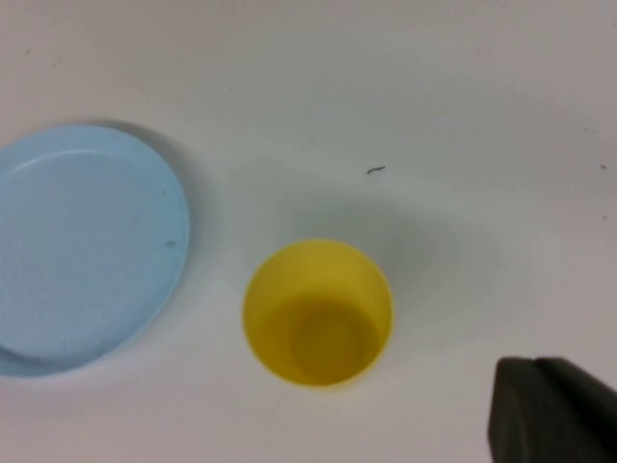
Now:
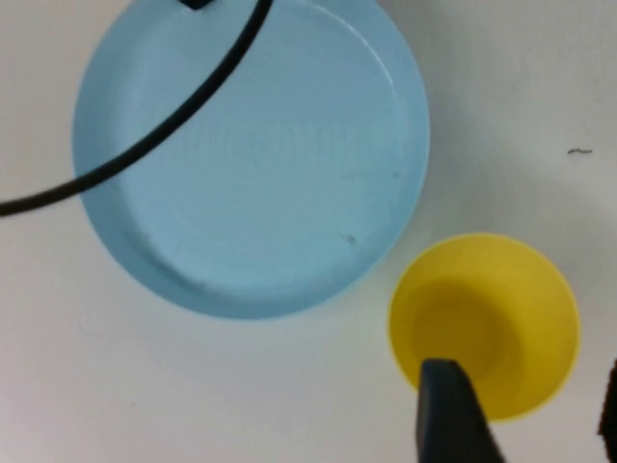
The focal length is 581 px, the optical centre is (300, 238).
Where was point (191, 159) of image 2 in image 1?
[64, 273]
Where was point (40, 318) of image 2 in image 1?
out of view
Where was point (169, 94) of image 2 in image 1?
[32, 225]
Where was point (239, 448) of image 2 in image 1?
out of view
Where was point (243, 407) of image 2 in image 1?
out of view
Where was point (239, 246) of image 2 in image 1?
[126, 333]
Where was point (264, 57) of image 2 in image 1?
[108, 171]
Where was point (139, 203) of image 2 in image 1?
[25, 325]
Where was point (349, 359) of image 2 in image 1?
[249, 396]
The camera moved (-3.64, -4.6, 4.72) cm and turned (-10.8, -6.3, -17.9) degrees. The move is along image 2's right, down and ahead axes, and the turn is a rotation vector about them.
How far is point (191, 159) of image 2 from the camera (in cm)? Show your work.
In image 1: (64, 273)
Lens distortion: small
With the camera's turn undone = (64, 273) rotated by (10.8, 6.3, 17.9) degrees = (149, 102)
Disparity in y = 102 − 159 = -57 px
Pixels from centre = 102 − 238 = -136 px
Depth = (focal length × move down − pixels from centre × move ahead) / disparity = (581 × (-4.6) − (-136) × 4.72) / (-57) = (-2672.6 − (-641.92)) / (-57) = -2030.68 / (-57) = 35.6 cm
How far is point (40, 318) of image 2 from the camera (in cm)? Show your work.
In image 1: out of view, so can't triangulate
Depth by eye ≈ 35.1 cm
